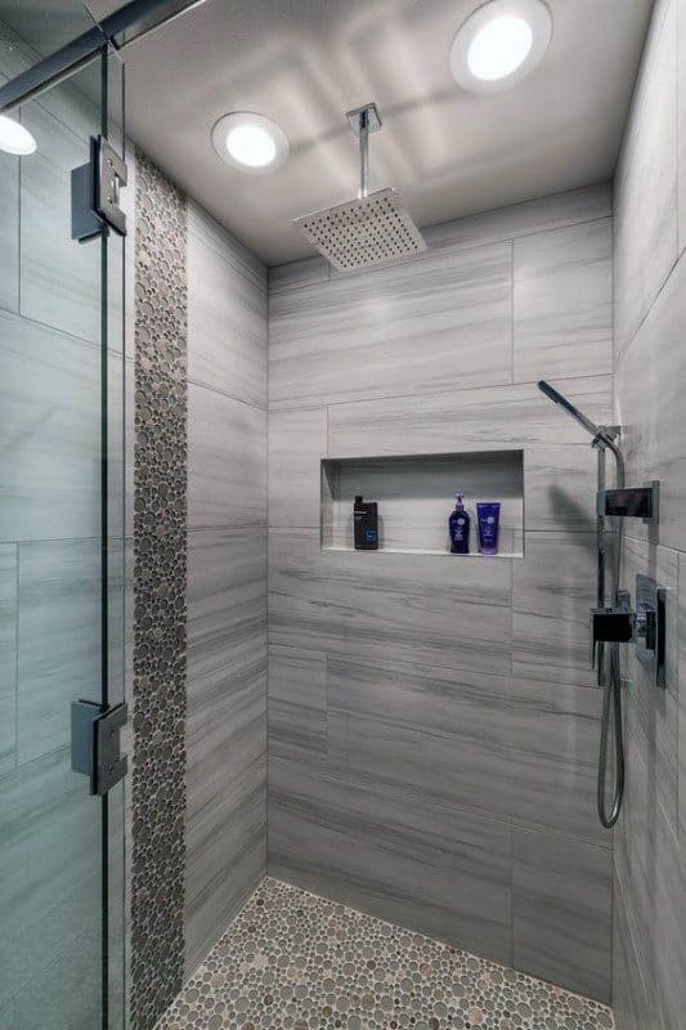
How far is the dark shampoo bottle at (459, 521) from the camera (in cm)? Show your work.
Endpoints: (459, 494), (459, 554)
True size ~ 19.1 cm
Apparent size = 554 - 494 = 60 px
Focal length ~ 480 px
Distance from the camera = focal length * true size / apparent size = 480 * 19.1 / 60 = 152.8 cm
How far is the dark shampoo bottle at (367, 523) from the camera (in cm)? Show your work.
Endpoints: (362, 496), (361, 550)
True size ~ 18.7 cm
Apparent size = sqrt((362 - 361)**2 + (550 - 496)**2) = 54 px
Distance from the camera = focal length * true size / apparent size = 480 * 18.7 / 54 = 166.2 cm
